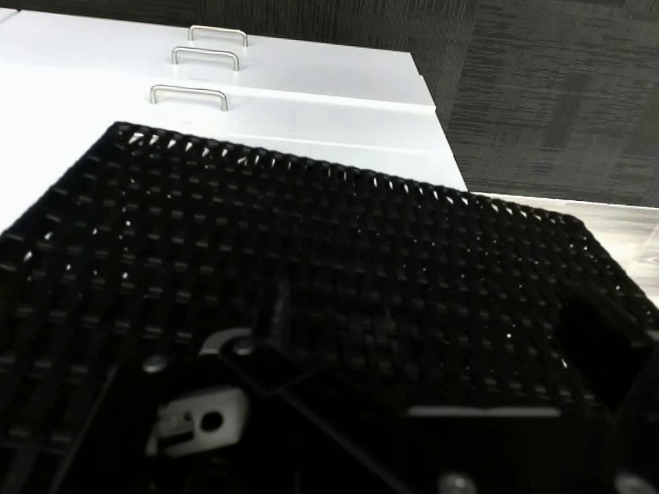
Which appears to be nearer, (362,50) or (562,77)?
(362,50)

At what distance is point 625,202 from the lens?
4.804 feet

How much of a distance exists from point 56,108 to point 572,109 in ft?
3.79

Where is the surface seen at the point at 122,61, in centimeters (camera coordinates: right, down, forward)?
(-35.0, -31.4, 85.5)

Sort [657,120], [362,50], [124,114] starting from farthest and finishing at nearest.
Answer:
[657,120]
[362,50]
[124,114]

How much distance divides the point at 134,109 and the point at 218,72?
0.20m

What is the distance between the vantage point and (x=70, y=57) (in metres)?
0.84

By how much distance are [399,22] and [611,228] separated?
0.92m

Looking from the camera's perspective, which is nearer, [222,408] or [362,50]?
[222,408]

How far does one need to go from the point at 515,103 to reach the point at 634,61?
280 millimetres

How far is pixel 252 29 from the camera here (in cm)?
112.6

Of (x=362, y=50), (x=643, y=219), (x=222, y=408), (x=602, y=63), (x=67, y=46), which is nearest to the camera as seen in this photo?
(x=222, y=408)

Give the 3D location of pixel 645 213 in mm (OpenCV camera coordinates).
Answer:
(937, -101, 1491)

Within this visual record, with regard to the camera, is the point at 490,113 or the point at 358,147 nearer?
the point at 358,147

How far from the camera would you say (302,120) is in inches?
29.63

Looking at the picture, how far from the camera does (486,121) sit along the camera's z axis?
128.6 centimetres

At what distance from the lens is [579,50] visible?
117.4cm

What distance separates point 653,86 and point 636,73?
6.3cm

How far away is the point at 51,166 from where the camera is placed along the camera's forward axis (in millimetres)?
587

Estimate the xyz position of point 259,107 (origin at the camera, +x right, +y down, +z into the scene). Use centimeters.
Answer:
(-10.8, -21.4, 77.4)

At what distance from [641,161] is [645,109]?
0.16 meters

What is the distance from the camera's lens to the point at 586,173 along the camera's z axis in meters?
1.40

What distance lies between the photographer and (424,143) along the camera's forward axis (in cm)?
74.0
